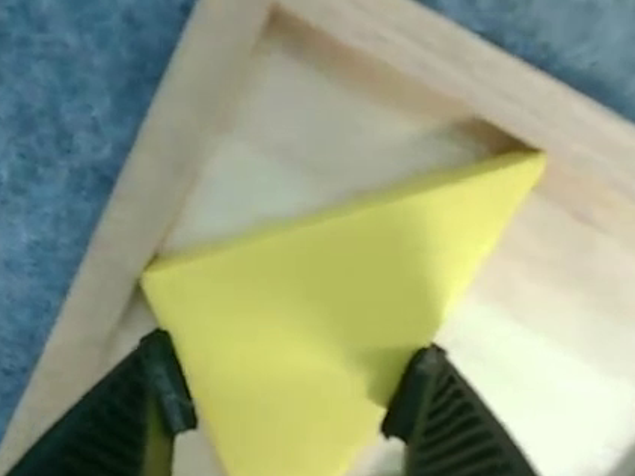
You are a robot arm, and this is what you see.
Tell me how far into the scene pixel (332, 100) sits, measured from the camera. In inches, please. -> about 4.2 in
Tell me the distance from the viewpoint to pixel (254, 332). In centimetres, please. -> about 11.4 cm
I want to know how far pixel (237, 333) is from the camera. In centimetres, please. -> about 11.4 cm
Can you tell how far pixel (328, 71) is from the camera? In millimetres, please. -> about 105 mm
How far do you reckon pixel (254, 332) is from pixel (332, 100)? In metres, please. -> about 0.040 m
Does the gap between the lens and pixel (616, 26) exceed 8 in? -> no
